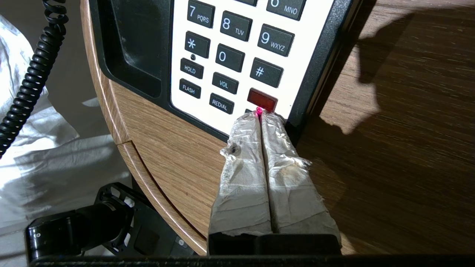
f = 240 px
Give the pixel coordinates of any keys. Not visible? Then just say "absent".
(x=230, y=55)
